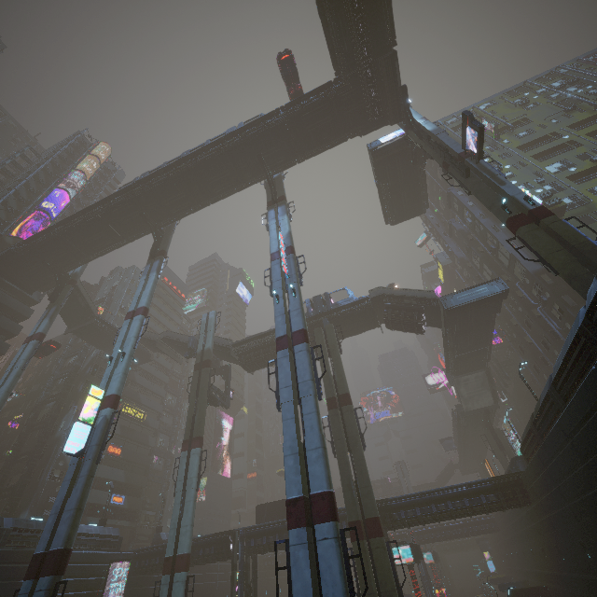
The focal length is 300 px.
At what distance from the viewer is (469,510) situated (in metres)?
24.5

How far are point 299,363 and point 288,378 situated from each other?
3.55 ft

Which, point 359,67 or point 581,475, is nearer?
point 581,475

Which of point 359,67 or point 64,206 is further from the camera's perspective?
point 64,206

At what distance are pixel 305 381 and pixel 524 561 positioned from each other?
140ft

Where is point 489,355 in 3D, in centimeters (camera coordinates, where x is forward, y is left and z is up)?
(4031, -2576, -775)

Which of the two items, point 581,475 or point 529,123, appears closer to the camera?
point 581,475

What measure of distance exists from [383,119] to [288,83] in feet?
36.5

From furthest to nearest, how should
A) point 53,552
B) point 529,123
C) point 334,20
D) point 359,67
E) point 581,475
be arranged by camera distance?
1. point 529,123
2. point 359,67
3. point 334,20
4. point 53,552
5. point 581,475

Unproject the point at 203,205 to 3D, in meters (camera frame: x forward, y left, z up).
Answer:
(36.56, 11.60, 11.37)

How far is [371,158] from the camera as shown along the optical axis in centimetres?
3378

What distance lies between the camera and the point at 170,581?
2275cm

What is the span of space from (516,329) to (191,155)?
45492 mm

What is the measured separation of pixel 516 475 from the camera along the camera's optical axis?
24.9 metres

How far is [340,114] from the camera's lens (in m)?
30.3

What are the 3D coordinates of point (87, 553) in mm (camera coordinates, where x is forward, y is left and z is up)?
(28406, 20106, -24278)

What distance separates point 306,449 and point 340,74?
105ft

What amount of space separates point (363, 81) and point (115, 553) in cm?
5295

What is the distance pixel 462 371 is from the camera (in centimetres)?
4112

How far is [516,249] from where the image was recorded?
17.2 m

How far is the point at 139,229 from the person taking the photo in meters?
37.0

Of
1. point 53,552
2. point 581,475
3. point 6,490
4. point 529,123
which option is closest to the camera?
point 581,475

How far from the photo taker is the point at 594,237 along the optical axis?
2739 cm
